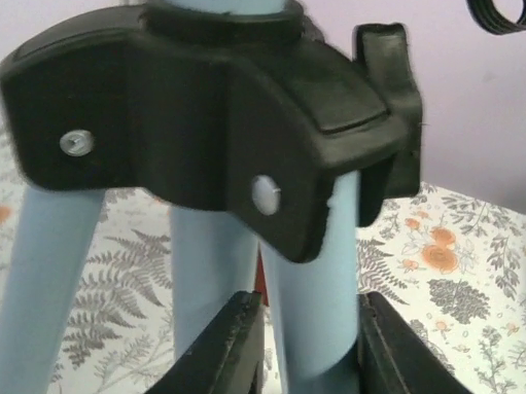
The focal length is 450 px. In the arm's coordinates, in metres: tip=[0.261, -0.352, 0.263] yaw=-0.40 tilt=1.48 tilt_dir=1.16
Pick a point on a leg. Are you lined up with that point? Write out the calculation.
Leg: pixel (312, 288)
Where the gripper would land if lowered vertically: (308, 317)
Gap right in the image ≈ -0.001 m
Gap up in the image ≈ -0.005 m (measured parallel to the ground, though from here the point appears above the landing spot)
Image right, in the arm's axes = (cos(yaw), sin(yaw)) = (cos(-0.40), sin(-0.40)) = (0.921, -0.389)
Image up, in the arm's axes = (-sin(yaw), cos(yaw)) = (0.389, 0.921)
Move = gap right × image right + gap up × image up = -0.001 × (0.921, -0.389) + (-0.005) × (0.389, 0.921) = (-0.003, -0.004) m
New position = tip + move = (0.261, -0.352) + (-0.003, -0.004) = (0.258, -0.356) m
Length of the move = √((-0.003)² + (-0.004)²) = 0.005 m
Lined up (within 0.02 m)? 0.005 < 0.02, so yes
